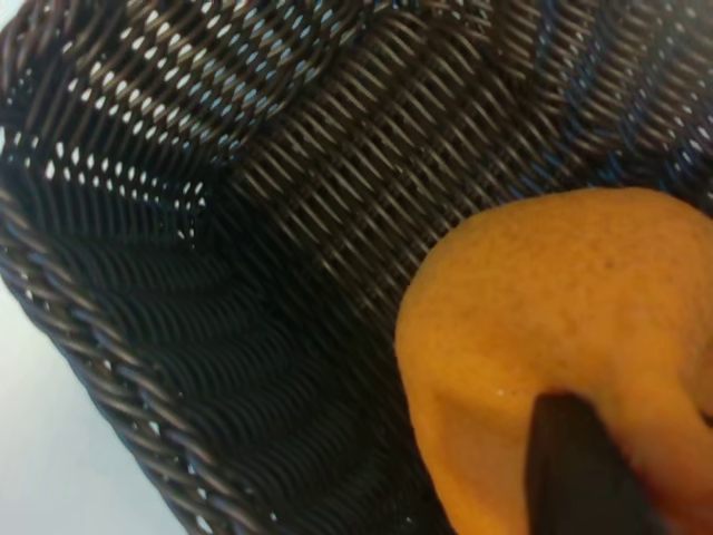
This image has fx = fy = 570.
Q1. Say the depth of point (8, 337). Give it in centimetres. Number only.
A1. 25.0

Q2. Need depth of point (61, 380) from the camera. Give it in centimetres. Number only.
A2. 24.1

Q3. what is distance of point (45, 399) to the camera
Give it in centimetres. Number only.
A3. 24.1

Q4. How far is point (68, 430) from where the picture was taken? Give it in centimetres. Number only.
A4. 23.6

